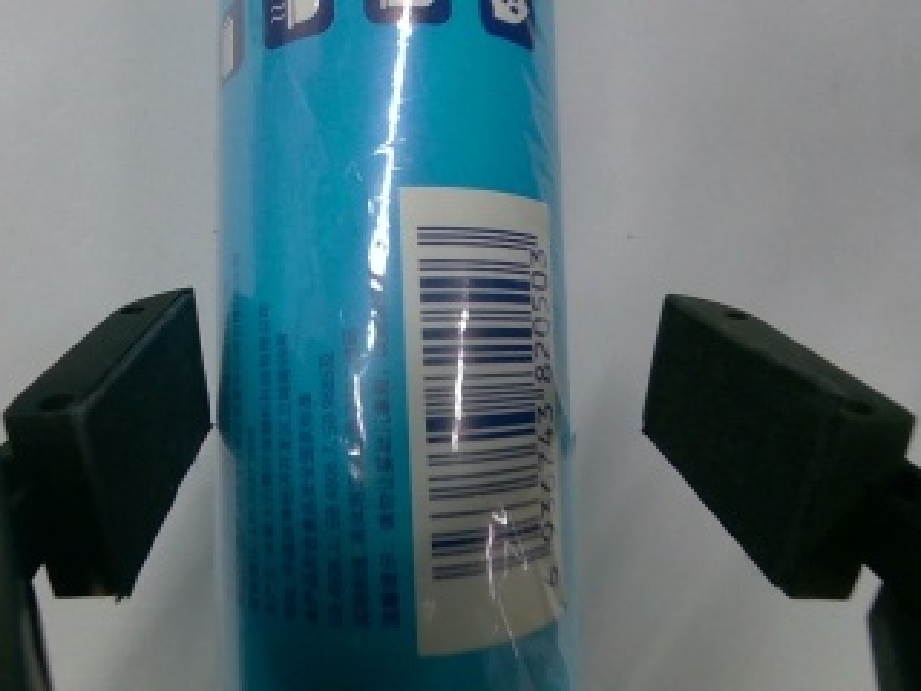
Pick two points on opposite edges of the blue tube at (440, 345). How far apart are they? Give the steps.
Real size: about 5.0 cm
Edge pixels: (223, 345), (565, 345)
Apparent size = 565 - 223 = 342 px
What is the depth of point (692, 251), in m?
0.145
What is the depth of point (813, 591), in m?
0.075
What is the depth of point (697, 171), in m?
0.147
